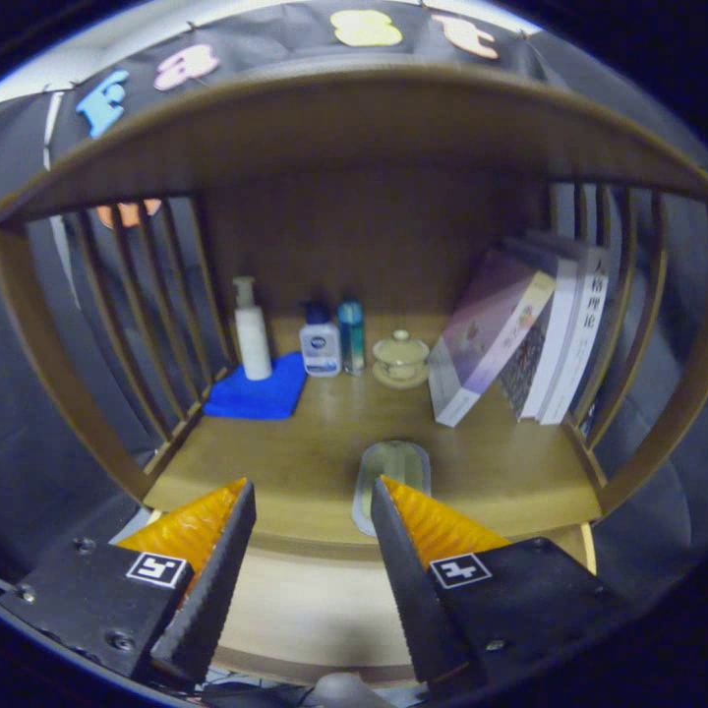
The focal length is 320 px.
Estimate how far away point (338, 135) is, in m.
0.196
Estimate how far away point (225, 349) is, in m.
0.542
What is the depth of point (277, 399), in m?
0.446
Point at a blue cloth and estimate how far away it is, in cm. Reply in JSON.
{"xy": [248, 399], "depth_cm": 44.6}
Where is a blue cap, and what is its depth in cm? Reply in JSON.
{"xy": [348, 311], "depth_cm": 45.4}
